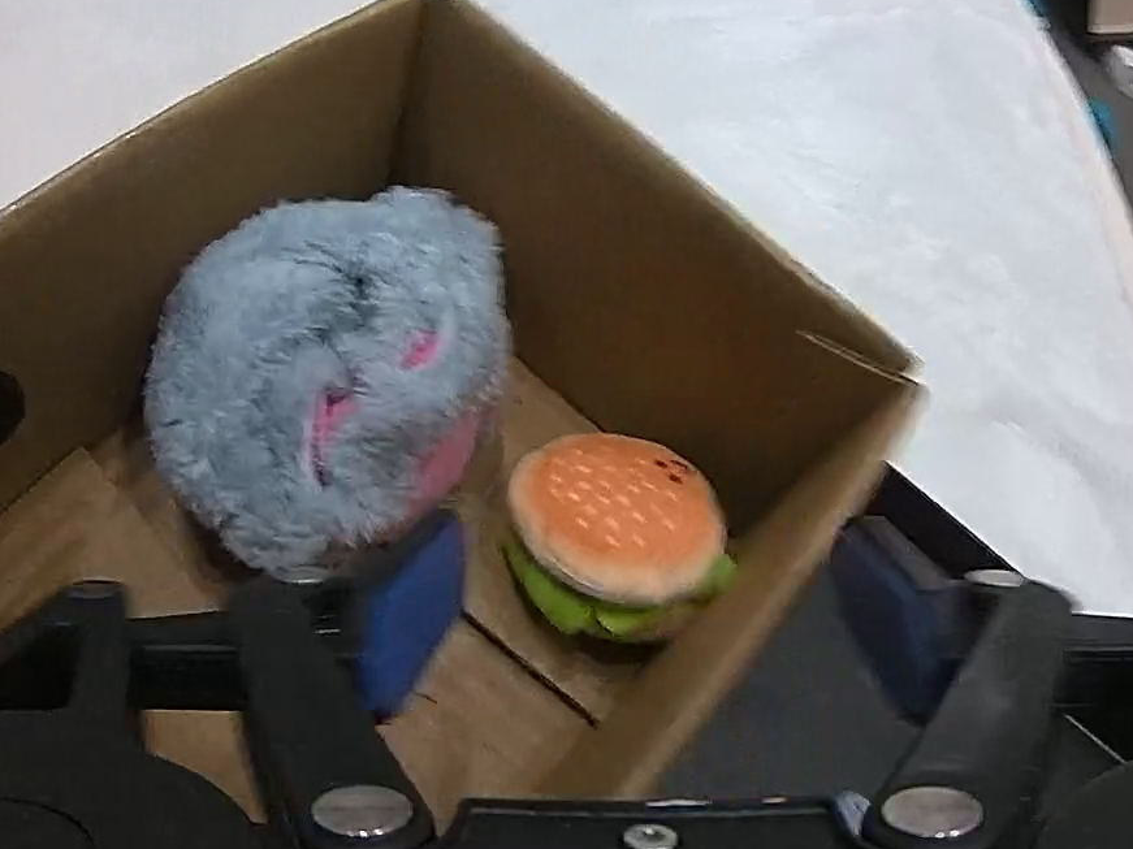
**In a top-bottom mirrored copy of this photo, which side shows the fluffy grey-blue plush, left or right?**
left

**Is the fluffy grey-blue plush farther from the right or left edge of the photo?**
right

